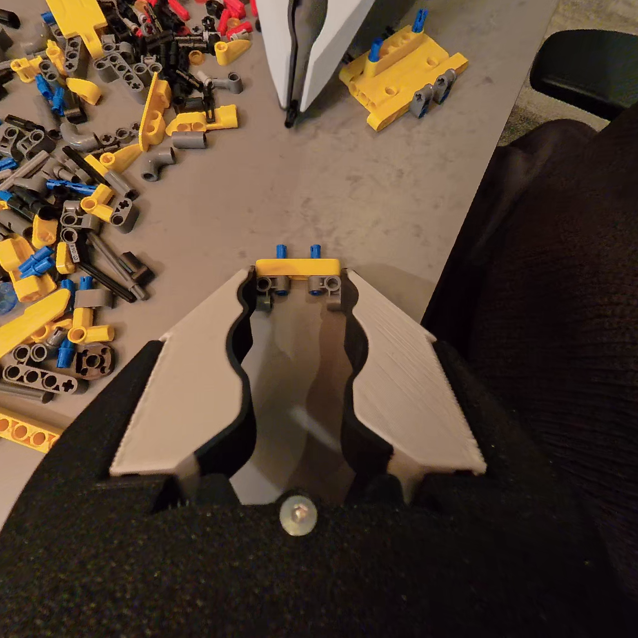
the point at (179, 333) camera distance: 3.7 in
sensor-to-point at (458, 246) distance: 9.1 in
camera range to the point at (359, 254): 6.4 in
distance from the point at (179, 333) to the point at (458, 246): 7.9 in
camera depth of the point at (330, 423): 5.7 in
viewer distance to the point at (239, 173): 6.5 in
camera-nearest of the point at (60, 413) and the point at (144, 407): the point at (144, 407)
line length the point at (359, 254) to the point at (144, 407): 4.7 in
